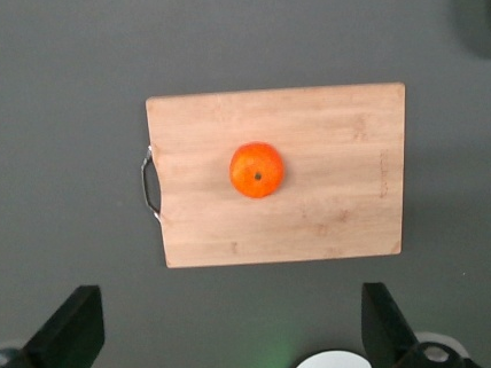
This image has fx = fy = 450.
Which half of the photo would you search to find the part of the cutting board at pixel x=335, y=208, left or right?

Right

If a label said the orange at pixel x=256, y=165 is longer than the cutting board at pixel x=335, y=208, would the label be inaccurate?

Yes

Which side edge of the image, right or left, would the cutting board at pixel x=335, y=208 reach if pushed sideways along the longest route out?

Left

